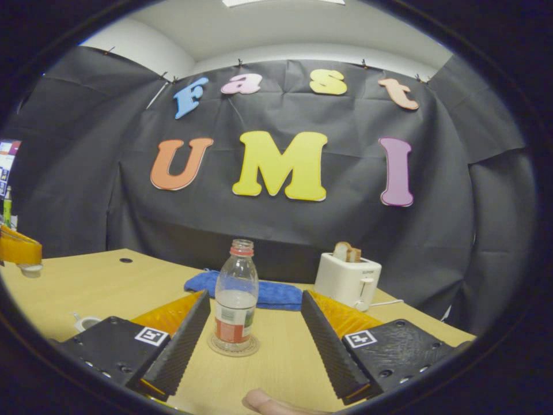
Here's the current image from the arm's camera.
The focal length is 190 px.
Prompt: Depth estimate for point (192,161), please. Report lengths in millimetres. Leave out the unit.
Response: 753

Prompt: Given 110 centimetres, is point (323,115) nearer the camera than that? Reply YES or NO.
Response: YES

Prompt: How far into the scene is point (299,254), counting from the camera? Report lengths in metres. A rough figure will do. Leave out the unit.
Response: 0.63

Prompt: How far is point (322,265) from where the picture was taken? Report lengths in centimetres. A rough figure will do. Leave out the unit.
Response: 54

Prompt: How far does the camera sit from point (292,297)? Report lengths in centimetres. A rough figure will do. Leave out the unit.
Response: 46

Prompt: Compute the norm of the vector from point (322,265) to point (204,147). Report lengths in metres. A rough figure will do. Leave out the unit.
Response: 0.74

